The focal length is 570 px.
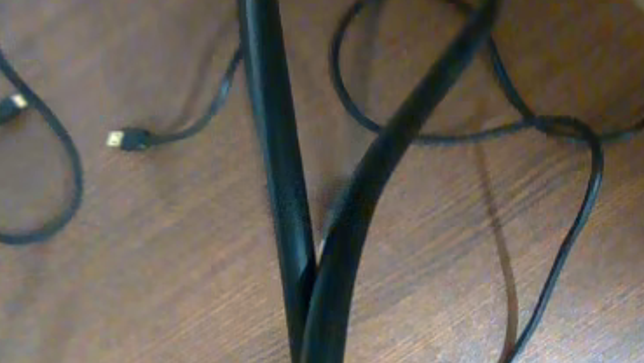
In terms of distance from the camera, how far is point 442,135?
0.40 meters

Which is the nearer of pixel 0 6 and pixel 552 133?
pixel 552 133

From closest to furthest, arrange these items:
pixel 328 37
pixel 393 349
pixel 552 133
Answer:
pixel 393 349
pixel 552 133
pixel 328 37

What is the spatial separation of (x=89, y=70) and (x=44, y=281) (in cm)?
16.1

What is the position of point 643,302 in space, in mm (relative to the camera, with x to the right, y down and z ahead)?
(208, 79, 364)

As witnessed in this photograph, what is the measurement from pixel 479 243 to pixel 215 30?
248 millimetres

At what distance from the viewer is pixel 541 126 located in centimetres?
39.6

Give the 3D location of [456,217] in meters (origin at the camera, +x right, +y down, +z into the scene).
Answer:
(0.091, 0.025, 0.385)

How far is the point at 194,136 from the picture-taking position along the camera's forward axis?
0.41 m

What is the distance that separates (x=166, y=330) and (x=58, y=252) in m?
0.10

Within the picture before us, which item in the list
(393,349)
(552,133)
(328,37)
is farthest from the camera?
(328,37)

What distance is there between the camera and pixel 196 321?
380 millimetres

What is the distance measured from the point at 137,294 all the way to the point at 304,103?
0.18 metres

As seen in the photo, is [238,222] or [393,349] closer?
[393,349]

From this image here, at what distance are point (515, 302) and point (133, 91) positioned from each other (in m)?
0.31

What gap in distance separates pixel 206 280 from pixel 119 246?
6.8 cm

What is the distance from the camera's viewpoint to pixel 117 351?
37.9 cm

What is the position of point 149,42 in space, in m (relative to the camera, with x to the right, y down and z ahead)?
(-0.132, -0.105, 0.434)

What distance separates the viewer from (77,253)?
1.304ft

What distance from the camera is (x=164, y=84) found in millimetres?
424

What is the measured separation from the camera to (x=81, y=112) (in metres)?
0.42

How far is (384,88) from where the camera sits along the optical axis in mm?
411
